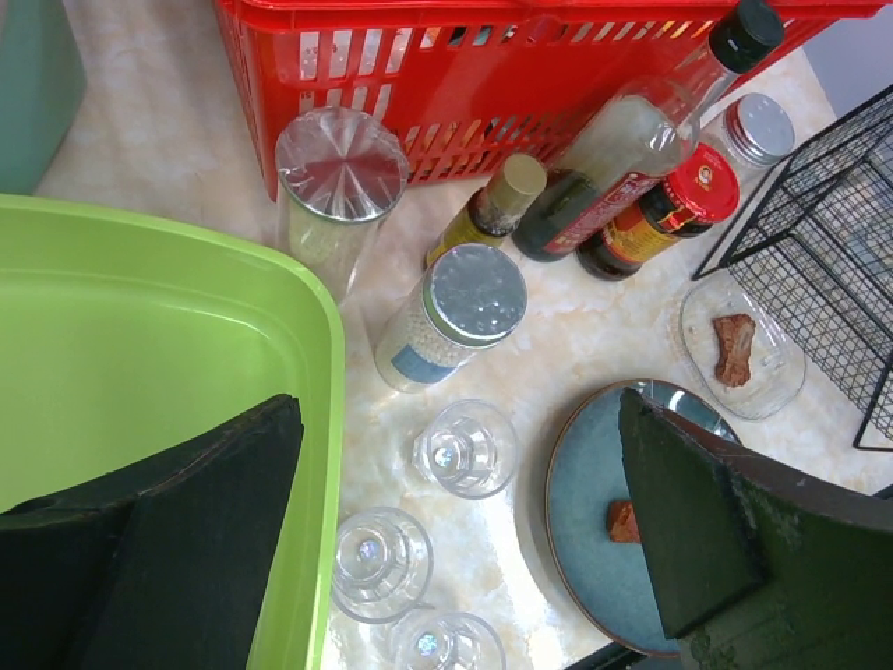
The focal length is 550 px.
Prompt: If the metal lid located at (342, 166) were moved to the other side of the red-lidded jar, which way would it travel in the picture, right or left?
A: left B: right
Response: B

Prompt: Someone sees this photo reflected in a mirror. Which half, left or right, should they look at to find the part of the lime-green tray located at (147, 327)?
A: right B: left
Response: A

Prompt: Which way, left or right in the image, would the metal lid be shoved if the red-lidded jar were pushed straight into it?
A: right B: left
Response: B

